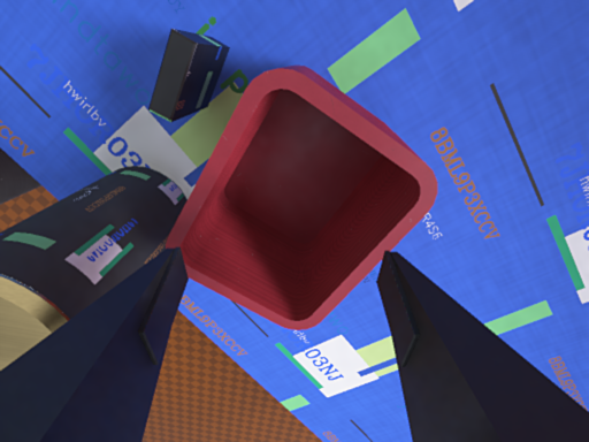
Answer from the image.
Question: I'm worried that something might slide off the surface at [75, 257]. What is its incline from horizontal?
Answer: 90°

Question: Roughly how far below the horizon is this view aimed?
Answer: 62°

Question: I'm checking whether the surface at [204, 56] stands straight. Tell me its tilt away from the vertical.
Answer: 0°

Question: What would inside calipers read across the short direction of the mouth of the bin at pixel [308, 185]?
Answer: 7.1 cm

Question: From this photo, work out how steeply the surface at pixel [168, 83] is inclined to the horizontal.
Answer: 0°

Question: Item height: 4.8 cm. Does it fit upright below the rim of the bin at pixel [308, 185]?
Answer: yes

